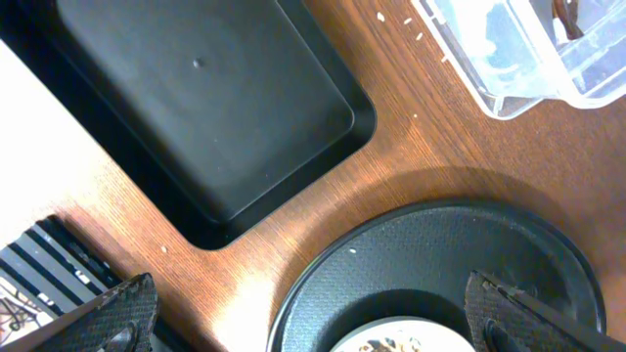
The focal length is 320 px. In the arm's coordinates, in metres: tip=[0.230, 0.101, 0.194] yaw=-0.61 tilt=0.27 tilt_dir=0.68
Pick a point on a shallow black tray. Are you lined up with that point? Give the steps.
Shallow black tray: pixel (197, 109)
Where the gripper would land: (296, 170)
Offset right in the image ≈ -0.089 m
Offset up in the image ≈ 0.055 m
Image right, in the arm's axes = (cos(yaw), sin(yaw)) = (cos(-0.61), sin(-0.61)) = (0.820, -0.573)
Image up, in the arm's axes = (-sin(yaw), cos(yaw)) = (0.573, 0.820)
Move = offset right × image right + offset up × image up = -0.089 × (0.820, -0.573) + 0.055 × (0.573, 0.820) = (-0.041, 0.096) m
Goal = tip + move = (0.230, 0.101) + (-0.041, 0.096) = (0.189, 0.197) m
Length of the move = √((-0.041)² + 0.096²) = 0.104 m
Lined up (within 0.02 m)? 0.104 ≥ 0.02, so no
